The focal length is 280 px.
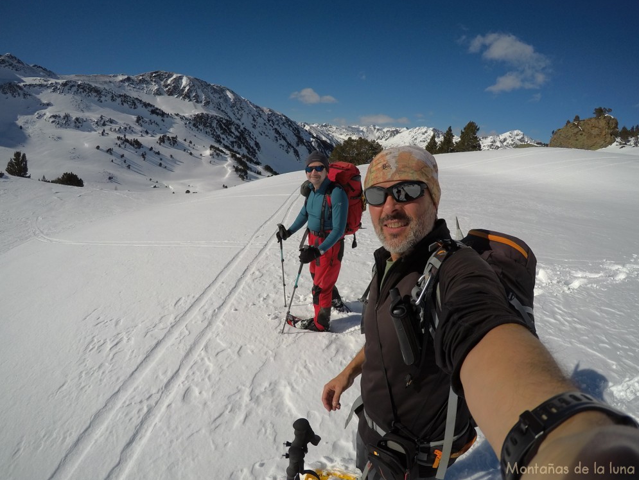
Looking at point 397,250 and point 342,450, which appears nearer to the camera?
point 397,250

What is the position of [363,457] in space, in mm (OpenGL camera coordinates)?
(301, -1496, -1965)

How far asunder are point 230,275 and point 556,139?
56.8 metres

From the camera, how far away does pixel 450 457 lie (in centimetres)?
154

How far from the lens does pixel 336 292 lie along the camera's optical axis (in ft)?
15.0

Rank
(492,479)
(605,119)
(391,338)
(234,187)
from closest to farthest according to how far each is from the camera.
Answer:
1. (391,338)
2. (492,479)
3. (234,187)
4. (605,119)

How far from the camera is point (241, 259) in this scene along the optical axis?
6.57 metres

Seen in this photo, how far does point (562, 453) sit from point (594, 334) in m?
4.01

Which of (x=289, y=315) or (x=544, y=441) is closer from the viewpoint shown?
(x=544, y=441)

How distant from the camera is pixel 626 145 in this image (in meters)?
38.9

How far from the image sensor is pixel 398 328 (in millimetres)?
1316

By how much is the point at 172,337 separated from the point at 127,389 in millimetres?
853

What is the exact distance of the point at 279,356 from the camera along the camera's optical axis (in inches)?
138

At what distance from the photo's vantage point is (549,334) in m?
3.49

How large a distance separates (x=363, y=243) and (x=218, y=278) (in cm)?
363

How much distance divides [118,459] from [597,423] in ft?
10.7

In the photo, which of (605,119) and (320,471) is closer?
(320,471)

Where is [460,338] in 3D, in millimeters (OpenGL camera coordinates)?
(540, -378, -1091)

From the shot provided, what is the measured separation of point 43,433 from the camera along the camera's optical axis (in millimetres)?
2628

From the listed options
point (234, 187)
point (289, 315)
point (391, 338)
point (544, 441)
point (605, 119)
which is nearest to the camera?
point (544, 441)

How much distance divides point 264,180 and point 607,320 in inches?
920

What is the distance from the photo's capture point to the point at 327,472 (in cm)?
221

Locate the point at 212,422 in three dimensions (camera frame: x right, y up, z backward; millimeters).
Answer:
(-1004, -1716, -2676)
